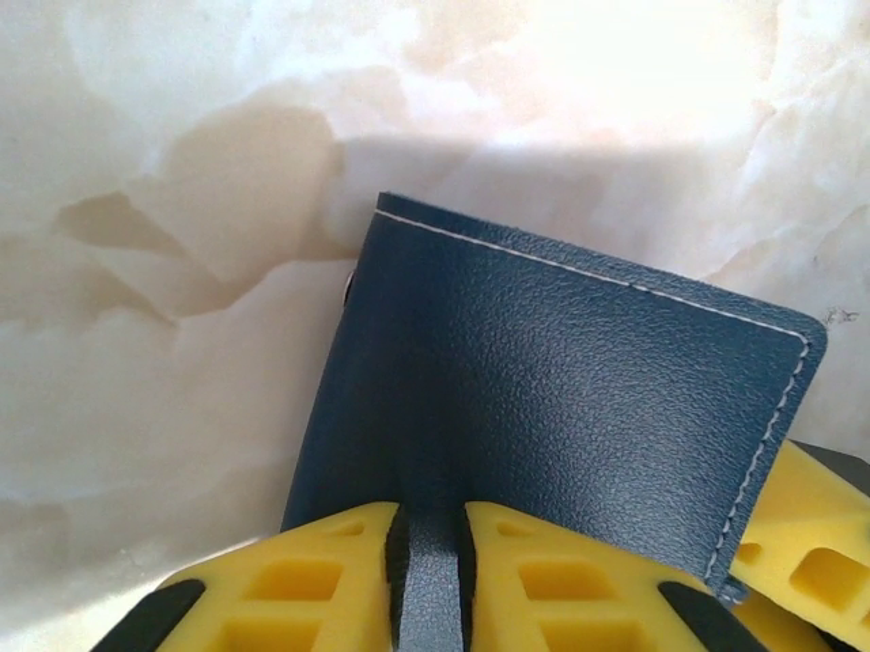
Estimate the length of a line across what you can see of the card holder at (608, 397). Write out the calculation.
Physical size ≈ 7.6 cm
Edges: (329, 357), (763, 480)
Apparent size = √((763 - 329)² + (480 - 357)²) = 451 px
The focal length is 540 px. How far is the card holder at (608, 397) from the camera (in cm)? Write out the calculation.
Depth = focal length · physical size / apparent size = 540 · 7.6 / 451 = 9.1 cm
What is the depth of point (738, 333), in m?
0.083
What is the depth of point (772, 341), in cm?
8.3
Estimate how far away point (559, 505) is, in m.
0.090
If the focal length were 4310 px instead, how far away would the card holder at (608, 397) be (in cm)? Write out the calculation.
Depth = focal length · physical size / apparent size = 4310 · 7.6 / 451 = 72.6 cm
